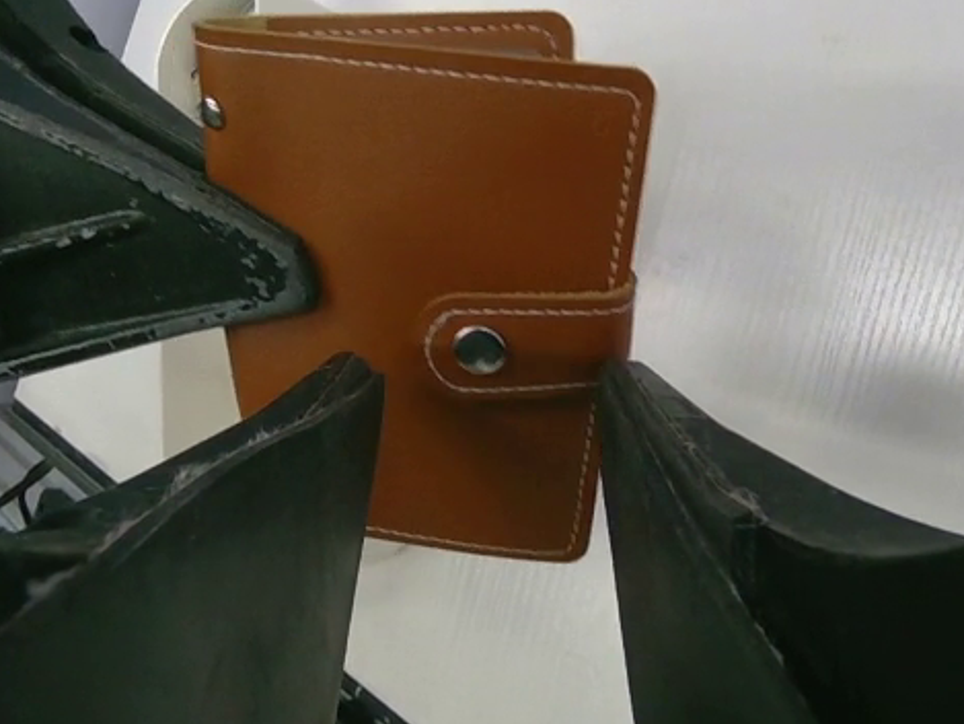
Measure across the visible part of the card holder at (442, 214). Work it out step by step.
Real size ≈ 10.8 cm
Edge pixels: (424, 15), (433, 545)
Apparent size = √((433 - 424)² + (545 - 15)²) = 530 px
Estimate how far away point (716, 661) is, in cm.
7.1
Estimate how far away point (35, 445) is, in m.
0.650
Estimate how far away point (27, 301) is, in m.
0.168
